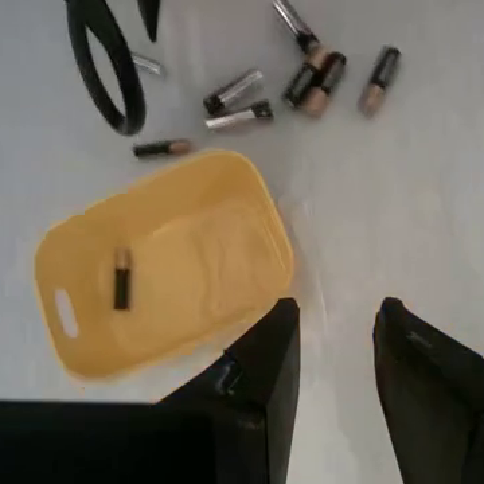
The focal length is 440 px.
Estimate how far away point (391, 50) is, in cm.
30.9
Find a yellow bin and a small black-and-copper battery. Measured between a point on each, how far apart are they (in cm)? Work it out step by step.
Yellow bin: pixel (192, 219), depth ≈ 31.8 cm
Small black-and-copper battery: pixel (295, 94), depth ≈ 31.5 cm
Offset across the image ≈ 11.7 cm
Depth offset = 31.8 − 31.5 = 0.3 cm
Distance = √(offset across the image² + depth offset²) = √(11.7² + 0.3²) = 11.7 cm
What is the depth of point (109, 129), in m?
0.350
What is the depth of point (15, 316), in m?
0.331
